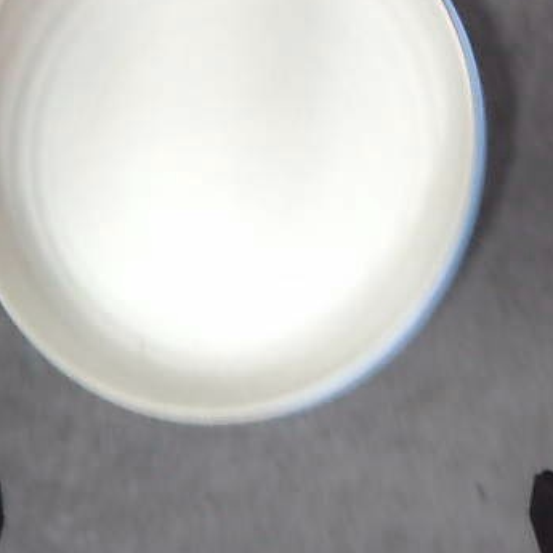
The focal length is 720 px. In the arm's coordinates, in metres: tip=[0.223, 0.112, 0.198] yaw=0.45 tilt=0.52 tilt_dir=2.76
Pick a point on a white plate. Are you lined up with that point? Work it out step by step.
White plate: pixel (223, 137)
Going straight down, the gripper lands at: (425, 401)
Error right in the image ≈ -0.081 m
Error up in the image ≈ 0.108 m
Image right, in the arm's axes = (cos(yaw), sin(yaw)) = (cos(0.45), sin(0.45)) = (0.900, 0.435)
Image up, in the arm's axes = (-sin(yaw), cos(yaw)) = (-0.435, 0.900)
Move = error right · image right + error up · image up = -0.081 · (0.900, 0.435) + 0.108 · (-0.435, 0.900) = (-0.120, 0.062) m
Goal = tip + move = (0.223, 0.112) + (-0.120, 0.062) = (0.103, 0.174) m
Length of the move = √((-0.120)² + 0.062²) = 0.135 m
Lined up (within 0.02 m)? 0.135 ≥ 0.02, so no
